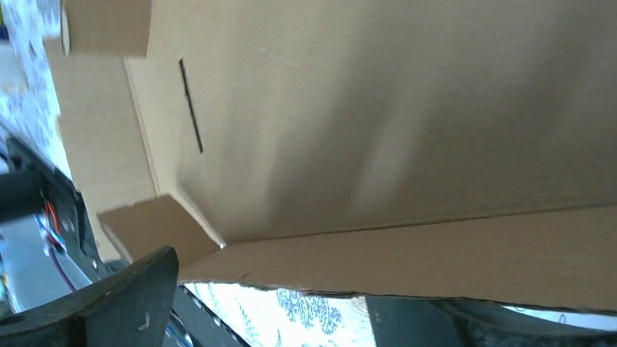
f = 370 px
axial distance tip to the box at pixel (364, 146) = 5 cm.
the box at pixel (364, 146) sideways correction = Right by 5 cm.
